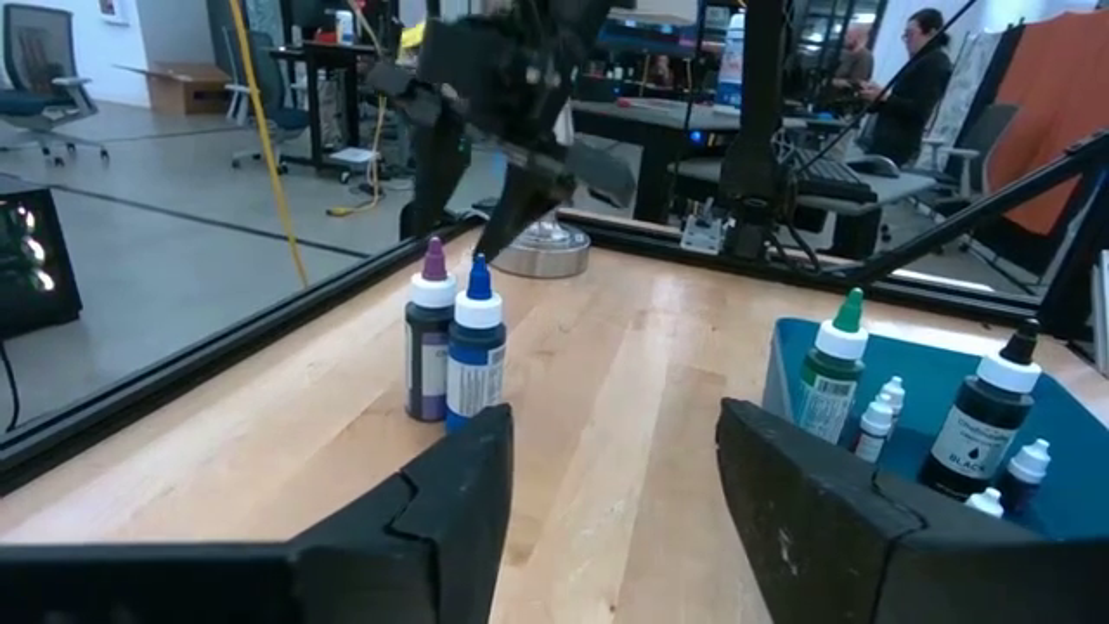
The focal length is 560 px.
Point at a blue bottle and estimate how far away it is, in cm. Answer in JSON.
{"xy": [475, 364], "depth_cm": 32.8}
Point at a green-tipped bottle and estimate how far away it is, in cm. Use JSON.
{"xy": [834, 361], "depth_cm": 32.6}
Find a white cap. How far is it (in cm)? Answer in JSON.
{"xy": [1030, 461], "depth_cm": 32.8}
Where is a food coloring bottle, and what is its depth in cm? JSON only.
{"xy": [988, 415], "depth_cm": 31.4}
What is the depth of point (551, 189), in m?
0.351
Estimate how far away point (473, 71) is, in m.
0.288
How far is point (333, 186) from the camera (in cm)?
374.5
